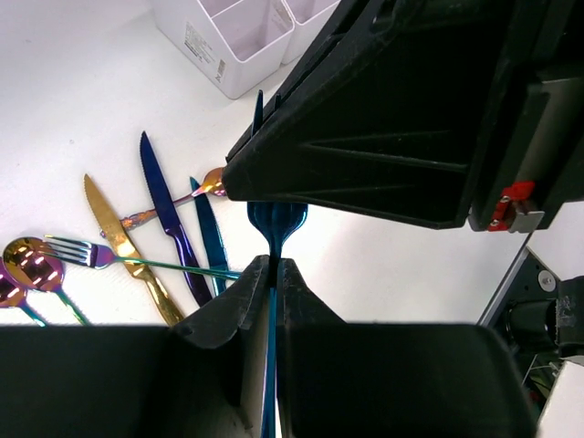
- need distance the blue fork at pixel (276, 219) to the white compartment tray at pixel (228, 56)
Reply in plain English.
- The distance of the blue fork at pixel (276, 219) from the white compartment tray at pixel (228, 56) is about 30.3 centimeters.
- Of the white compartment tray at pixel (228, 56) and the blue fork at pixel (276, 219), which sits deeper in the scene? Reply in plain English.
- Between the white compartment tray at pixel (228, 56) and the blue fork at pixel (276, 219), the greater distance from the camera belongs to the white compartment tray.
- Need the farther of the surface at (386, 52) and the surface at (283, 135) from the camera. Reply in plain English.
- Depth comparison of the surface at (386, 52) and the surface at (283, 135): the farther is the surface at (283, 135).
